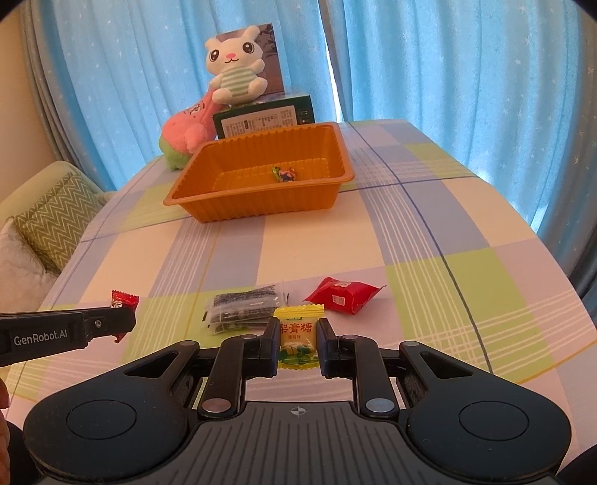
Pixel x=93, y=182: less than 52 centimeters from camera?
Nope

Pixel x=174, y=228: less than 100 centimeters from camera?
Yep

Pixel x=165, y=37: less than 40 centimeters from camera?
Nope

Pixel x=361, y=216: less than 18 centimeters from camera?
Nope

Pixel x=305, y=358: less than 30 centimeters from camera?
Yep

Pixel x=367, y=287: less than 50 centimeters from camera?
Yep

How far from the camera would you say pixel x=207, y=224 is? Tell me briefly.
Roughly 42.0 centimeters from the viewpoint.

